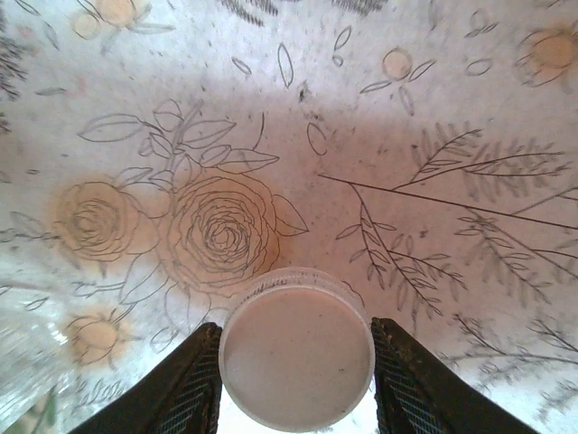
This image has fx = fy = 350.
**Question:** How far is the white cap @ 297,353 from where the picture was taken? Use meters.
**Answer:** 0.087 m

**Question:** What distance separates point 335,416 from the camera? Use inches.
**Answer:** 3.4 in

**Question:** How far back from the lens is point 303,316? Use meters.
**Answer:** 0.088 m

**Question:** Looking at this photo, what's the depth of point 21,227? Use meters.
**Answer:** 0.114 m

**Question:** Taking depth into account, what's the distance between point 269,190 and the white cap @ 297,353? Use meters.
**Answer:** 0.050 m

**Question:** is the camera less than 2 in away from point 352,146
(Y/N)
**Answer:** N

